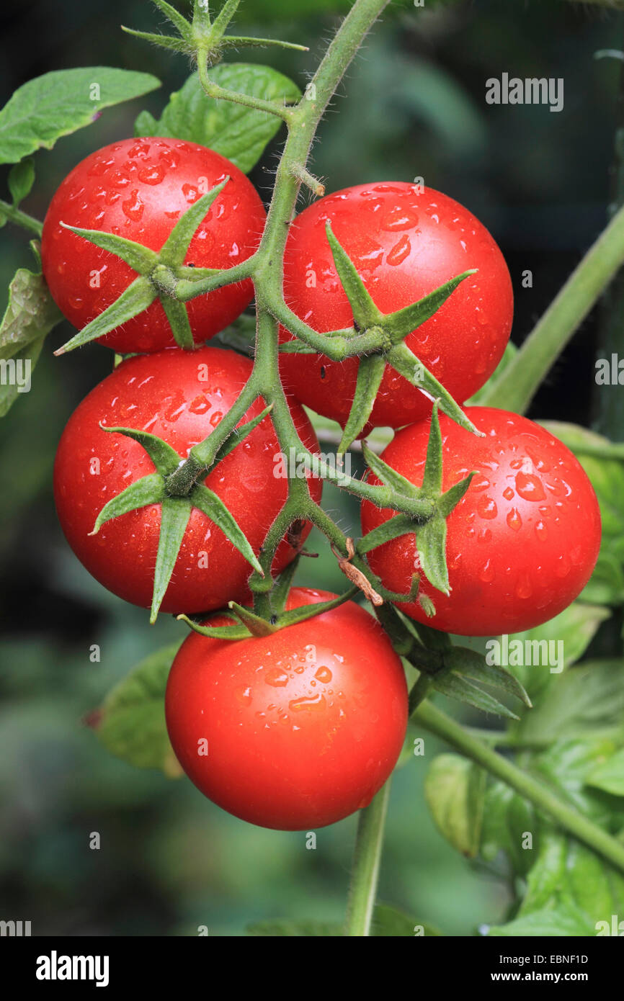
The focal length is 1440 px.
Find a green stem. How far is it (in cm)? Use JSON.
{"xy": [367, 865], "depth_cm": 40.9}
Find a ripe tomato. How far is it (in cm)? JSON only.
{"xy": [122, 461], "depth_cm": 34.2}
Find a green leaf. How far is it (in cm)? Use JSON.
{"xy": [225, 115], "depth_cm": 40.6}
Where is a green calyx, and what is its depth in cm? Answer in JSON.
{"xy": [389, 344], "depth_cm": 32.0}
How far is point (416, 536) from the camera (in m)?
0.325
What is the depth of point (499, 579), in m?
0.334
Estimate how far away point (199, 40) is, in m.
0.336
